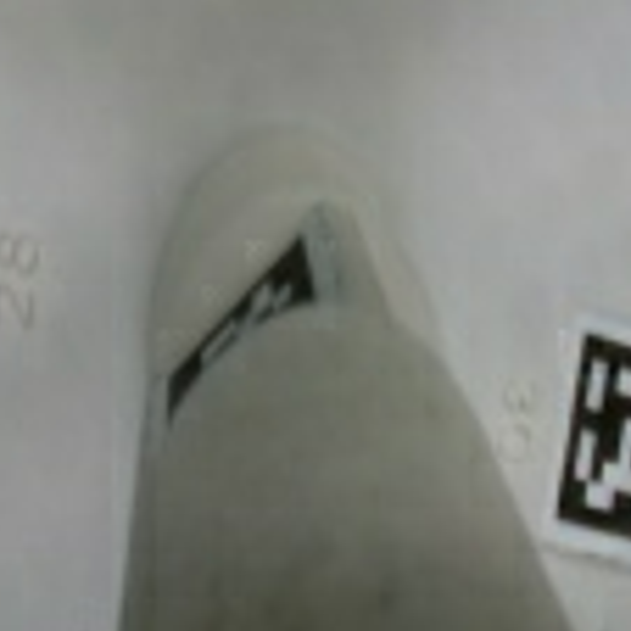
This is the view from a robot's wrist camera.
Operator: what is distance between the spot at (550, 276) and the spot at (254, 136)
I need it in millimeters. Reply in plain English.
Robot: Best guess: 53 mm.
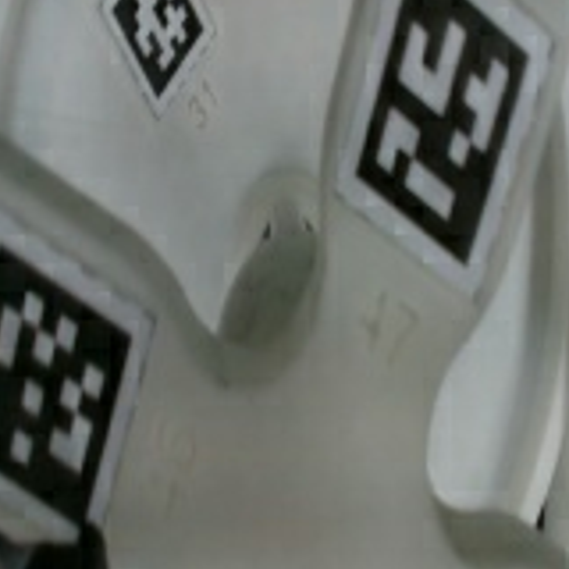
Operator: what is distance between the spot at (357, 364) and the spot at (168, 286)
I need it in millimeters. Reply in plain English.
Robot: Best guess: 29 mm.
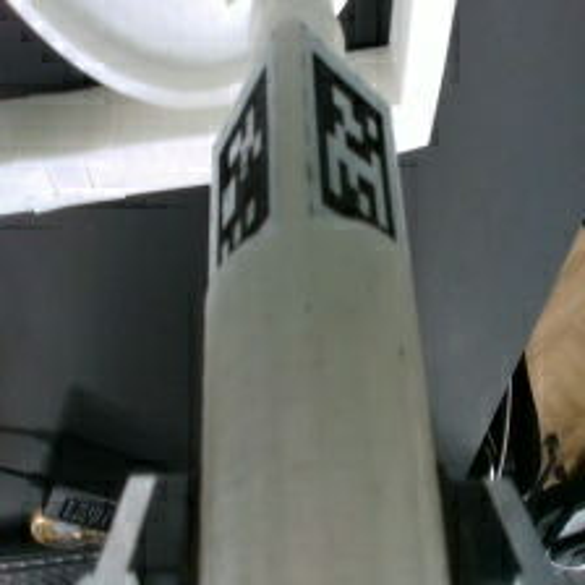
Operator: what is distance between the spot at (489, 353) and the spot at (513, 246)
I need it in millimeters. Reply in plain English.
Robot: Best guess: 90 mm.
